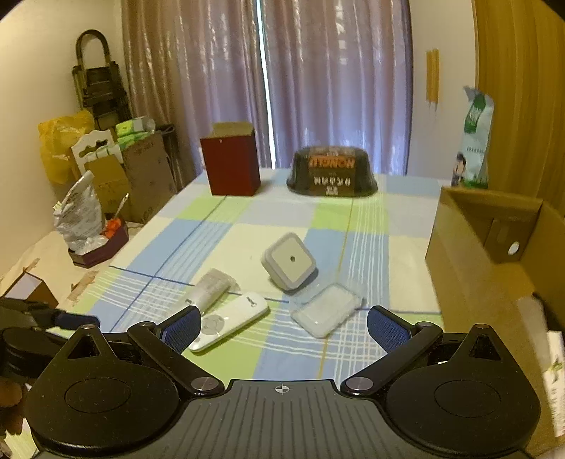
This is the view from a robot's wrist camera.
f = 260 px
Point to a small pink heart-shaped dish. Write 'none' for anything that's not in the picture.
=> none
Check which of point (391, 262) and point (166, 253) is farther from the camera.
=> point (166, 253)
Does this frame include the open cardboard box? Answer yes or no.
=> yes
